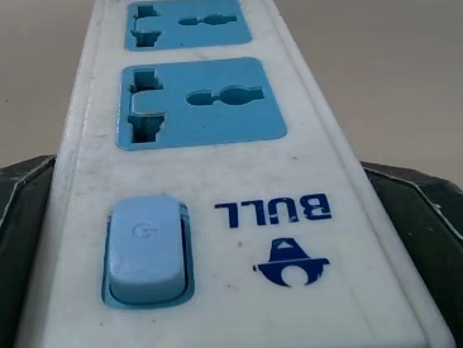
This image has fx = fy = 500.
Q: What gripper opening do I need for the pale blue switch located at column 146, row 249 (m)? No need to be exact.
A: 0.01 m
